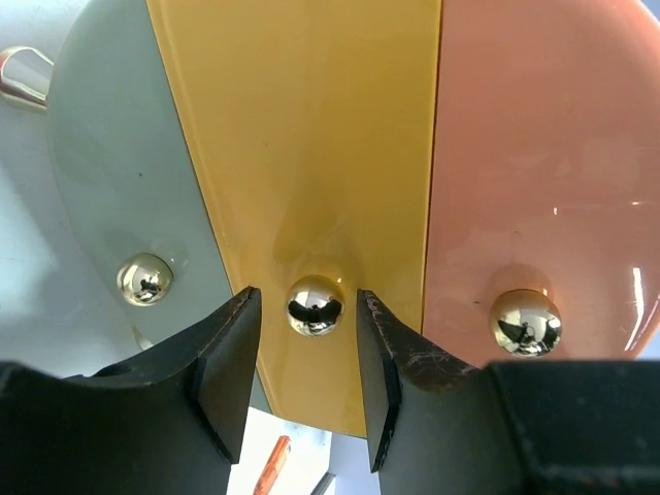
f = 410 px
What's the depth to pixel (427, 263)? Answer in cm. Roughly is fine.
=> roughly 14 cm
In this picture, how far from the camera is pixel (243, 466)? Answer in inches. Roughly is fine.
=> roughly 17 in
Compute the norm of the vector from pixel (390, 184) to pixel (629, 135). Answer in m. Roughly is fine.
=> roughly 0.06 m
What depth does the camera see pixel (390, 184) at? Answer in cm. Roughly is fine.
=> roughly 12 cm
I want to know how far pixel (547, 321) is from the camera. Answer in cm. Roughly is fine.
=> roughly 13 cm
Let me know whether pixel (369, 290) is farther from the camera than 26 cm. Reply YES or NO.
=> NO
